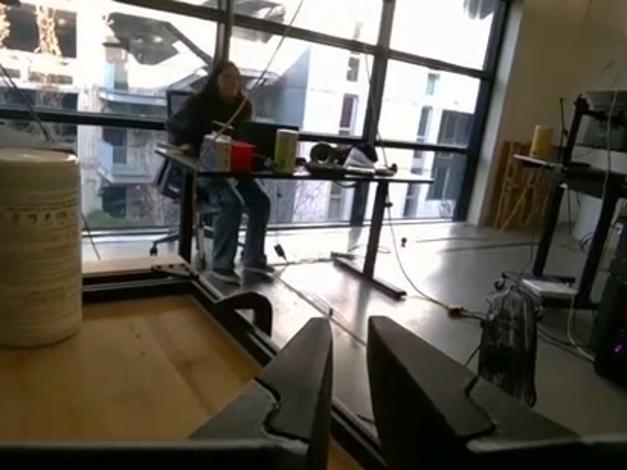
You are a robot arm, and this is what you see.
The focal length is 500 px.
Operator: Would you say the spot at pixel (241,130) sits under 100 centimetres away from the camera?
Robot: Nope.
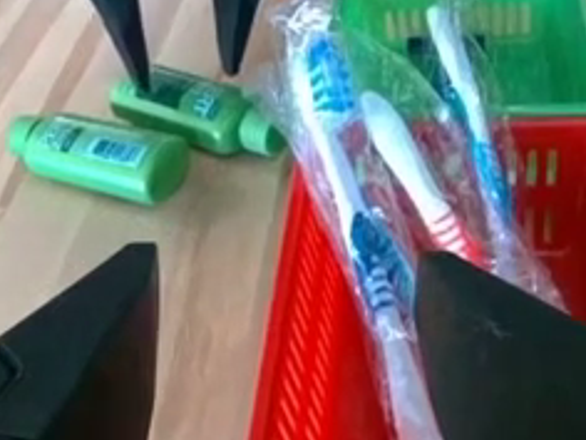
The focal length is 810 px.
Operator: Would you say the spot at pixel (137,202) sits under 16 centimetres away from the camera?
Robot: Nope.
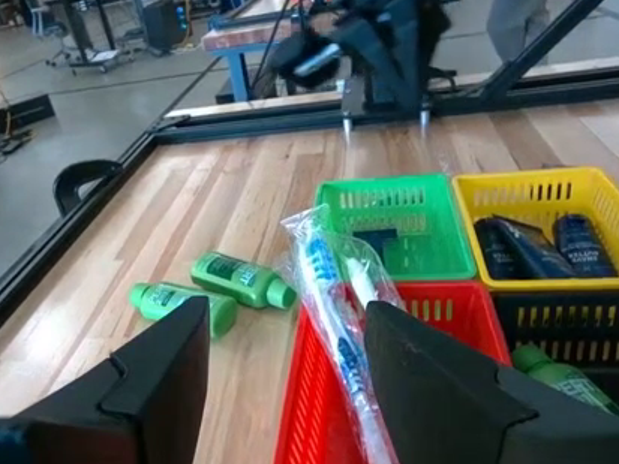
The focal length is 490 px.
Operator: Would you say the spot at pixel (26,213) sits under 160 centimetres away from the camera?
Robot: Nope.
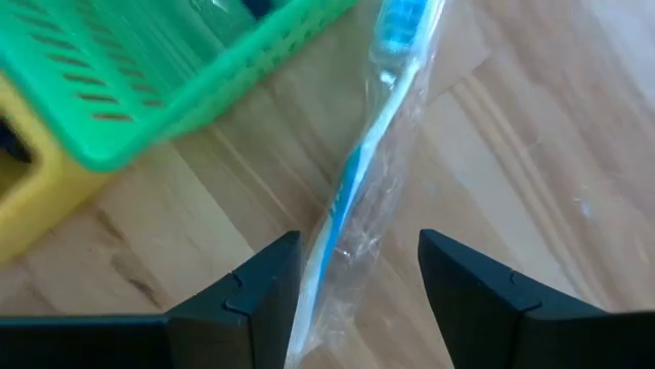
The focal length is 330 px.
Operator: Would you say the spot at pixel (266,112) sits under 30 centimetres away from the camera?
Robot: Yep.
